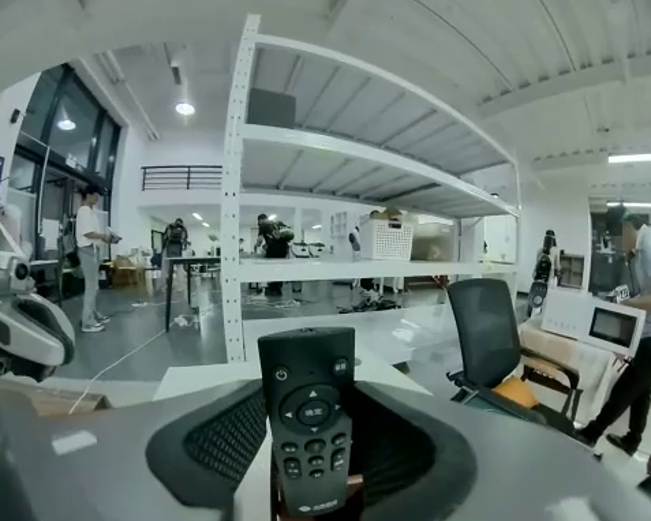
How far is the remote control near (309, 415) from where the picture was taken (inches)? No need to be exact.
4 inches
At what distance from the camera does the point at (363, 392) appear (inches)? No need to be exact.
4 inches
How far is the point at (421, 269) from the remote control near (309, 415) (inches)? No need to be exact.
34 inches
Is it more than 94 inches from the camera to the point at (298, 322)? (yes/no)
no
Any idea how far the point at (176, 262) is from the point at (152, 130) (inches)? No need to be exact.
239 inches
